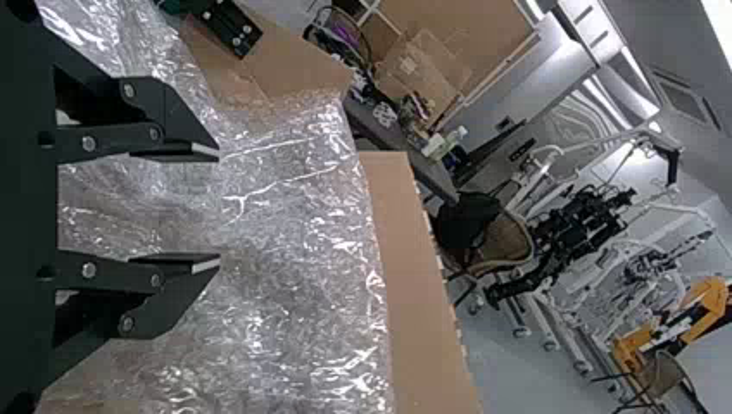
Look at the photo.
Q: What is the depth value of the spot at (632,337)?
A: 17.3 feet.
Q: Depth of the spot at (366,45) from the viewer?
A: Maybe 10.4 feet.
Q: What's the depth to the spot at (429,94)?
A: 5.8 feet from the camera.
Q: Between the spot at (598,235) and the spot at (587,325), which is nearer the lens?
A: The spot at (598,235) is closer to the camera.
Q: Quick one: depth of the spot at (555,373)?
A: Roughly 10.5 feet.
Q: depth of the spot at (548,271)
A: Estimated at 9.8 feet.
